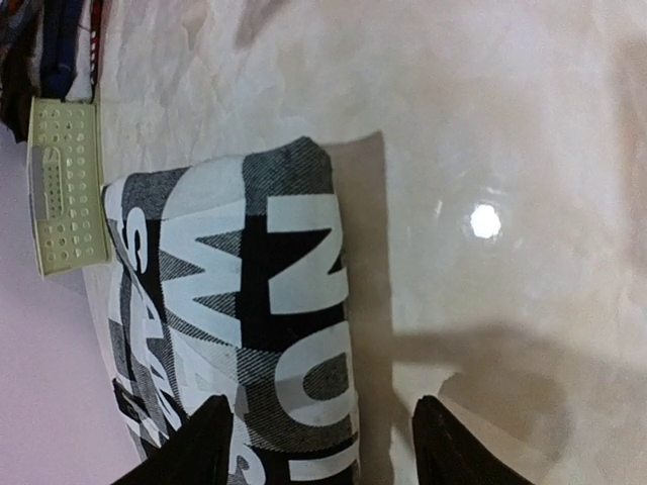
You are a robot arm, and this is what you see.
The camera is separated from the surface at (550, 127) by 6.9 cm.
The camera is separated from the basket at (66, 187) by 30.6 cm.
The camera is separated from the lettered shirt at (263, 303) by 9.2 cm.
The camera is separated from the surface at (301, 259) by 9.1 cm.
The camera is separated from the surface at (579, 416) by 6.9 cm.
The camera is separated from the surface at (579, 351) by 6.9 cm.
